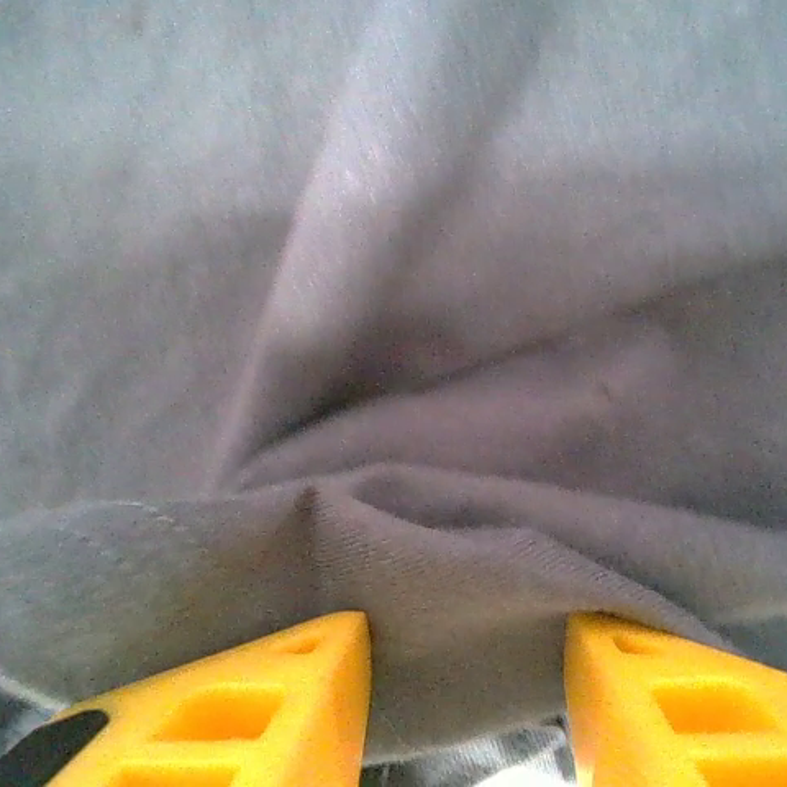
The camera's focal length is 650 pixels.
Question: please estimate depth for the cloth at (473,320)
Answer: 111 millimeters

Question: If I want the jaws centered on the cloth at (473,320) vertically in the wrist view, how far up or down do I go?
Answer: up: 36 millimeters

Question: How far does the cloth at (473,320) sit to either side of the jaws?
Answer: right: 1 millimeter

